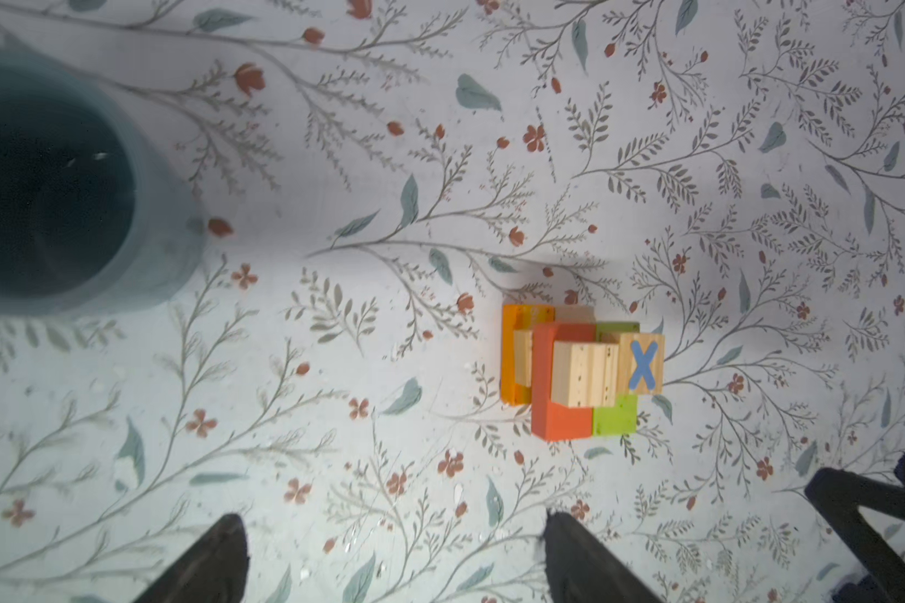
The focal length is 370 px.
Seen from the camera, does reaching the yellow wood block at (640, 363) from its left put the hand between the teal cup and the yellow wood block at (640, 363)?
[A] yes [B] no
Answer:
A
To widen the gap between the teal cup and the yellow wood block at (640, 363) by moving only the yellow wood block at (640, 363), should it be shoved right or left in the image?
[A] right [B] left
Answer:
A
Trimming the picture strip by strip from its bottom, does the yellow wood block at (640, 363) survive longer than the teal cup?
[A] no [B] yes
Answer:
A
